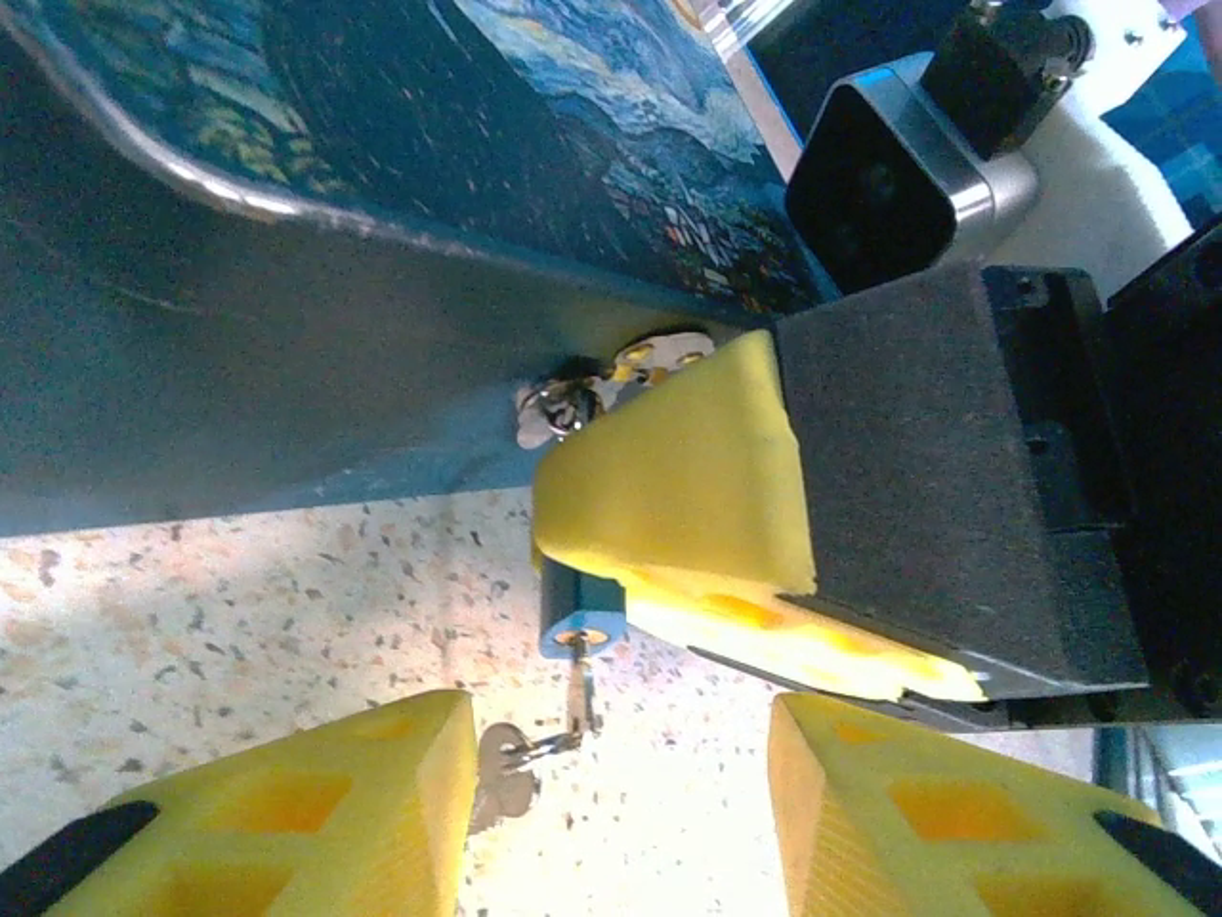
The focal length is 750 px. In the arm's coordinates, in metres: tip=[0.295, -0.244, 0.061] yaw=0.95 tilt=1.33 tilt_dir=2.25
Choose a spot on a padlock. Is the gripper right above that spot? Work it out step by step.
Padlock: at (581, 610)
Spot straight below the gripper: (389, 815)
Gap right in the picture: about -0.001 m
Gap up in the picture: about 0.020 m
Picture right, in the arm's axes = (cos(yaw), sin(yaw)) = (cos(0.95), sin(0.95)) = (0.582, 0.813)
Picture up, in the arm's axes = (-sin(yaw), cos(yaw)) = (-0.813, 0.582)
Move = gap right * picture right + gap up * picture up = -0.001 * (0.582, 0.813) + 0.020 * (-0.813, 0.582) = (-0.017, 0.011) m
New position = tip + move = (0.295, -0.244) + (-0.017, 0.011) = (0.278, -0.233) m
Distance to move = sqrt((-0.017)^2 + 0.011^2) = 0.02025 m
Lined up (within 0.02 m)? 0.02025 >= 0.02, so no
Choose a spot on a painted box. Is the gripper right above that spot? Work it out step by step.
Painted box: at (287, 363)
Spot straight below the gripper: (389, 815)
Gap right in the picture: about -0.053 m
Gap up in the picture: about 0.026 m
Picture right, in the arm's axes = (cos(yaw), sin(yaw)) = (cos(0.95), sin(0.95)) = (0.582, 0.813)
Picture up, in the arm's axes = (-sin(yaw), cos(yaw)) = (-0.813, 0.582)
Move = gap right * picture right + gap up * picture up = -0.053 * (0.582, 0.813) + 0.026 * (-0.813, 0.582) = (-0.052, -0.028) m
New position = tip + move = (0.295, -0.244) + (-0.052, -0.028) = (0.243, -0.272) m
Distance to move = sqrt((-0.052)^2 + (-0.028)^2) = 0.059 m
Lined up (within 0.02 m)? 0.059 >= 0.02, so no
